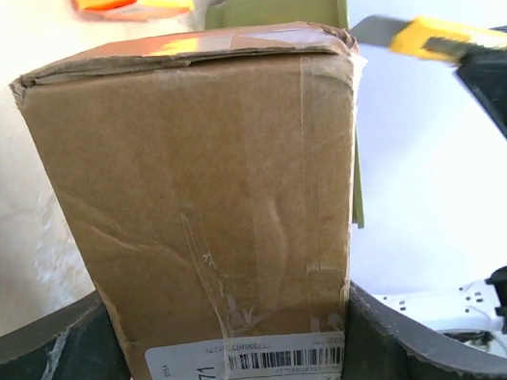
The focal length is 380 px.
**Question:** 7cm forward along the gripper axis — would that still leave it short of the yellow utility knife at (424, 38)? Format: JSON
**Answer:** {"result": true}

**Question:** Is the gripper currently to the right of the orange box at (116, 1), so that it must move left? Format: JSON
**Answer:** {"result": true}

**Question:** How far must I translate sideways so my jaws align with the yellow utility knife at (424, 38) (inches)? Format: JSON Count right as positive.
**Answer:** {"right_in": 3.9}

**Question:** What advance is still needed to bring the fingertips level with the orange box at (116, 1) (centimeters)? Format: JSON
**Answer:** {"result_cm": 16.4}

